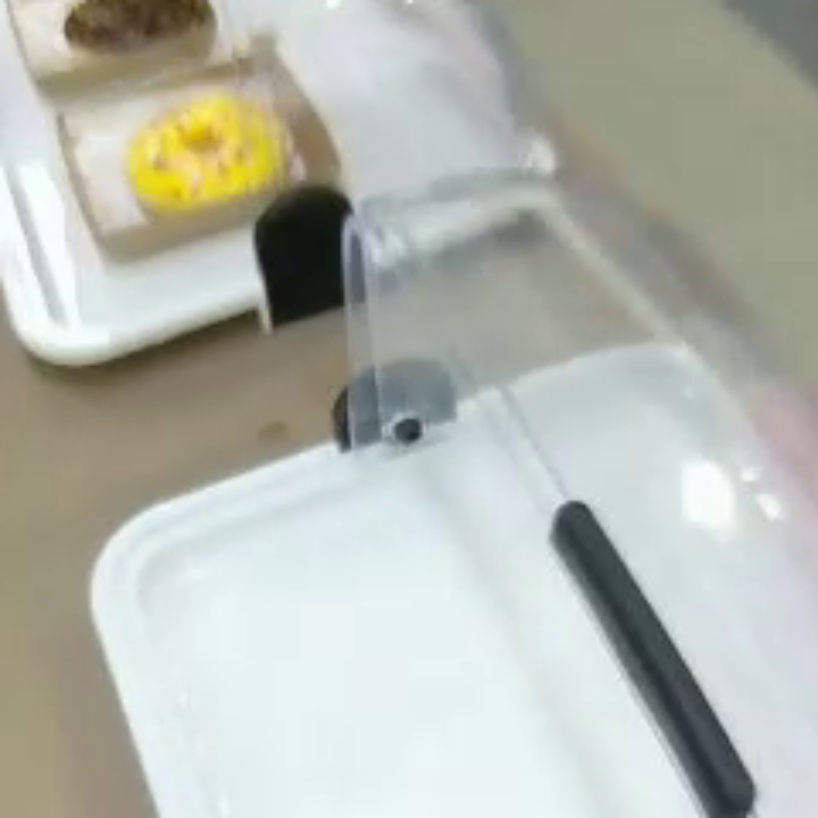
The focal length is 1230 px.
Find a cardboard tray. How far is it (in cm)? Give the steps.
Position in the image: (90, 131)
Opposite edges: (77, 194), (315, 112)
Span in the image = √((315 - 77)² + (194 - 112)²) = 252 px
True span ≈ 14.7 cm
Distance = focal length · true span / span in the image = 1230 · 14.7 / 252 = 71.8 cm
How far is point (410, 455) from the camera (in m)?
0.562
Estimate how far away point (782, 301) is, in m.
1.786
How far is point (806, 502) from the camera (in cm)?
34.2
